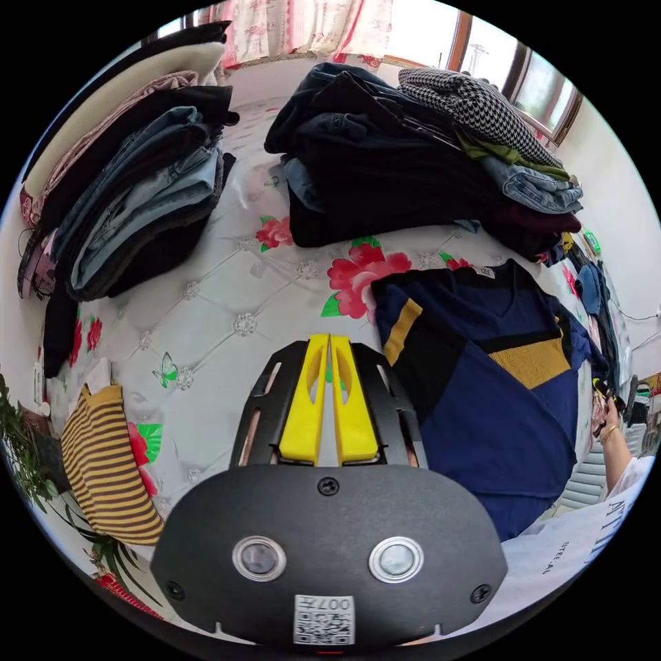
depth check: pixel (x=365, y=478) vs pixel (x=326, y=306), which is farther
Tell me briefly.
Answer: Pixel (x=326, y=306) sits farther back.
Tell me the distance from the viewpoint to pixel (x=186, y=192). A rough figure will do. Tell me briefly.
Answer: 15 centimetres, roughly.
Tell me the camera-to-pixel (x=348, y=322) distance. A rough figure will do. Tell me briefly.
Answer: Looks like 23 centimetres.
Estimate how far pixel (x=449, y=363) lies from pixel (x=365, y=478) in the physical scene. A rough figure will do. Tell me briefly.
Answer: Around 21 centimetres, point to point.
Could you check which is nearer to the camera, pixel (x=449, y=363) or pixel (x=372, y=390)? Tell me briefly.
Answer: Pretty sure it's pixel (x=372, y=390).
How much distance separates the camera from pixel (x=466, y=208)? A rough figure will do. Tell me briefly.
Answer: 22 centimetres from the camera.
